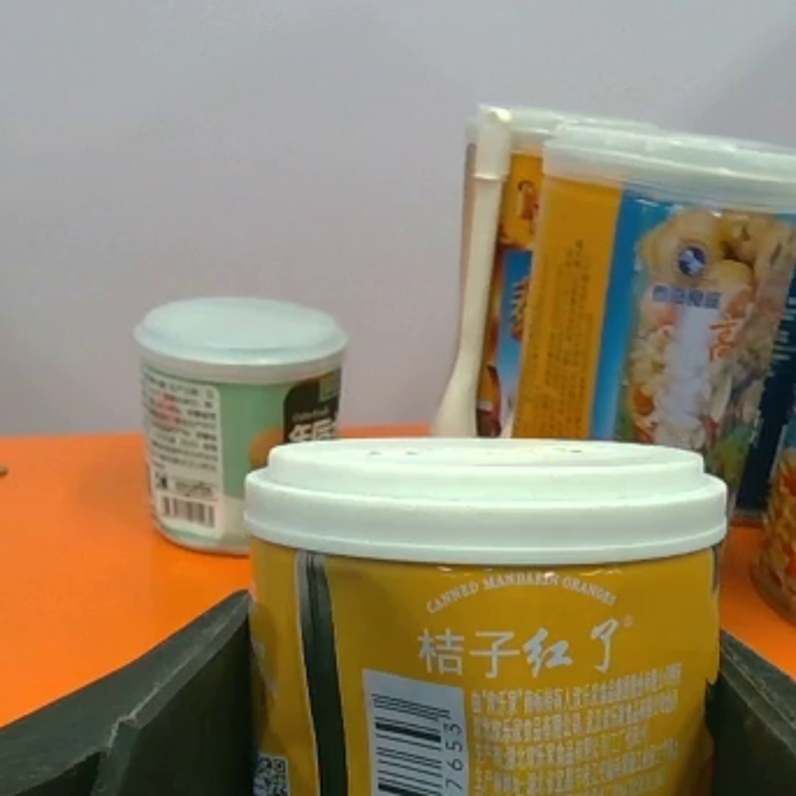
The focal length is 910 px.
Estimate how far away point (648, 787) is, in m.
0.107
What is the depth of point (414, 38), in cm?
53.2
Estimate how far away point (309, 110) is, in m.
0.532
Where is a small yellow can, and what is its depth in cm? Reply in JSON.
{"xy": [488, 743], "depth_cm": 9.9}
